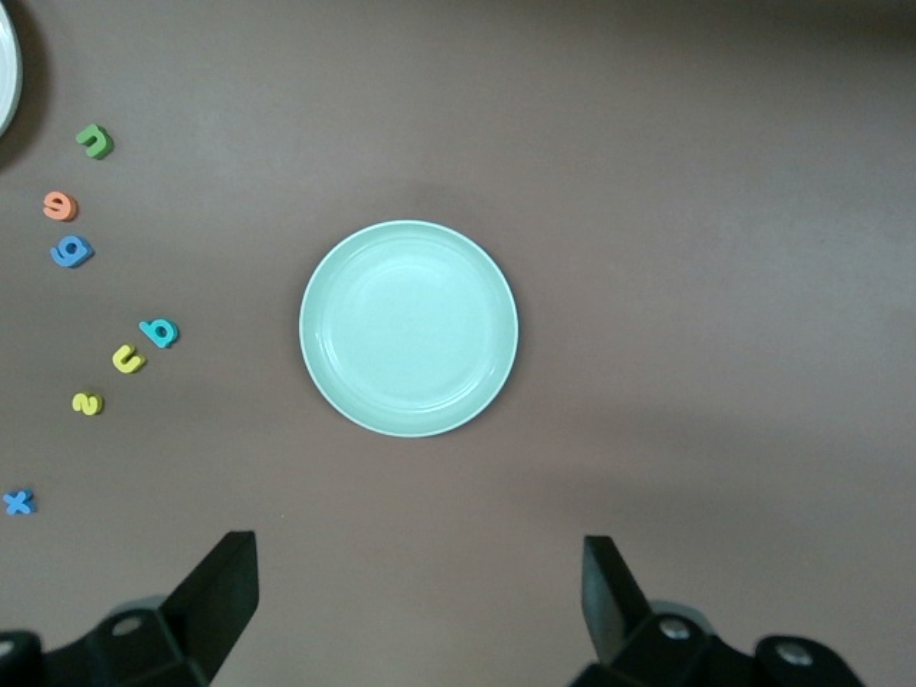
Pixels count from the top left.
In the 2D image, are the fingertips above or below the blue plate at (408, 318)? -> below
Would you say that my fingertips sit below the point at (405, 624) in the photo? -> no
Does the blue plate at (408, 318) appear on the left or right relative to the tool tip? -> left
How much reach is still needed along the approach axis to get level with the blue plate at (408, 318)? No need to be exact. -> 14 inches
